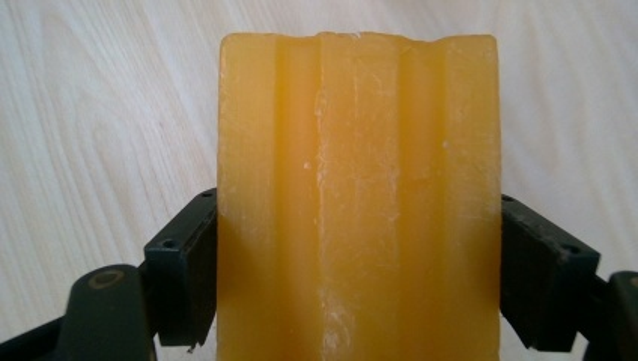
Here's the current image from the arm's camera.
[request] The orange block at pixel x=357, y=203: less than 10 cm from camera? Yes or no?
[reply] yes
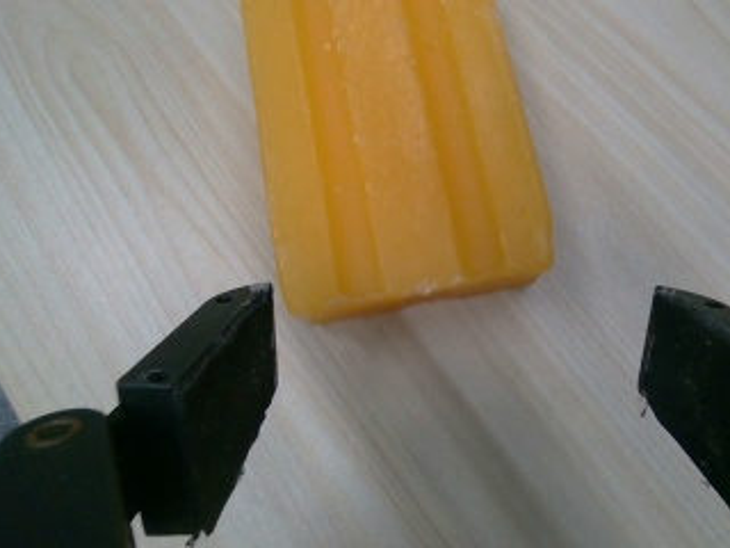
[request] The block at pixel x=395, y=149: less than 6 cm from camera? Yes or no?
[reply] no
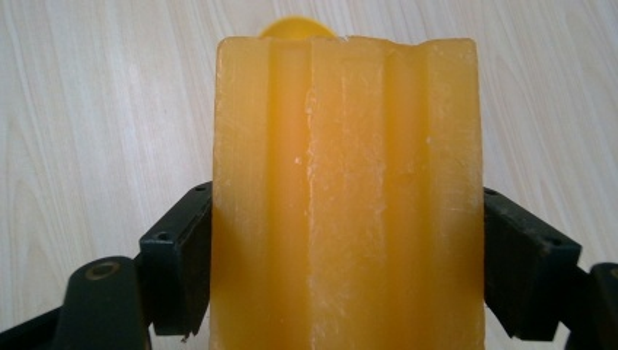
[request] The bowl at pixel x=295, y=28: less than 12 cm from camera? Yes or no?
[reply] no
